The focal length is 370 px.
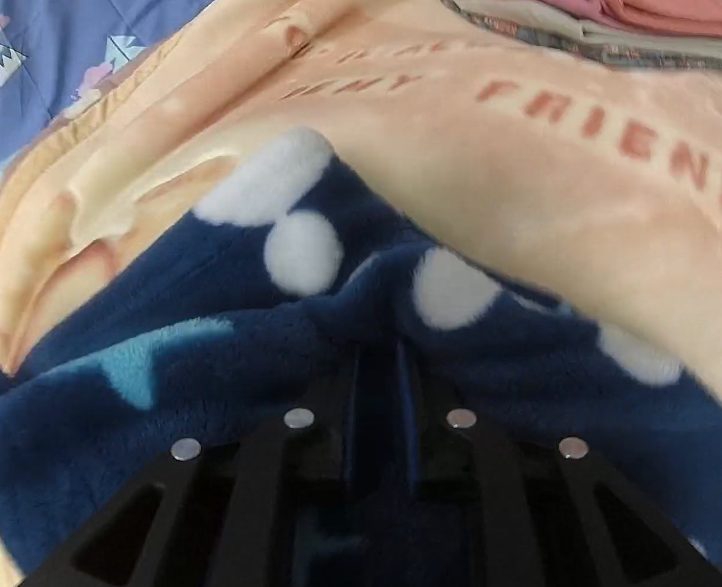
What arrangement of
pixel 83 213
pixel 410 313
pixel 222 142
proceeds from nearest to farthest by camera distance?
pixel 410 313, pixel 222 142, pixel 83 213

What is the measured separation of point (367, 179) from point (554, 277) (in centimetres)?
9.1

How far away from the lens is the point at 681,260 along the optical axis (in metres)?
0.115

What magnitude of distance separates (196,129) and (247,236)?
0.247m

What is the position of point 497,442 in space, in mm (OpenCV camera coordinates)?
(28, 31, 68)

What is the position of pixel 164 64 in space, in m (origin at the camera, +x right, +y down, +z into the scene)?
(-0.246, -0.272, 0.334)

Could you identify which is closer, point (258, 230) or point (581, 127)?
point (258, 230)

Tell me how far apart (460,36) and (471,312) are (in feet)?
1.005

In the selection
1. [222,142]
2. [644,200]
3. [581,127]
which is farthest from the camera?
[222,142]

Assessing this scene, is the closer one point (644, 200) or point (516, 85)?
point (644, 200)

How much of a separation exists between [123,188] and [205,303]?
0.239 meters

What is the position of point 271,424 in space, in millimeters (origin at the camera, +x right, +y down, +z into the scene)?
(-20, 29, 76)

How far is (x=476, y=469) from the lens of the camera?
0.202 feet

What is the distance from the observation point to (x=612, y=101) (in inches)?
5.96

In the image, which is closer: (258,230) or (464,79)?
(258,230)

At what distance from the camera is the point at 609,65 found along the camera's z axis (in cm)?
16.6

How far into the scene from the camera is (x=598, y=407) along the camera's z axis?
7.7 cm

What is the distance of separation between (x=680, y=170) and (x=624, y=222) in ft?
0.196

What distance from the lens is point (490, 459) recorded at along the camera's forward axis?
0.209ft

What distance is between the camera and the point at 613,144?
0.142m

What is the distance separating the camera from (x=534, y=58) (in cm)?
18.7

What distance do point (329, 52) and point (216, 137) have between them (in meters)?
0.175

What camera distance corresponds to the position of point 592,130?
14.7 centimetres
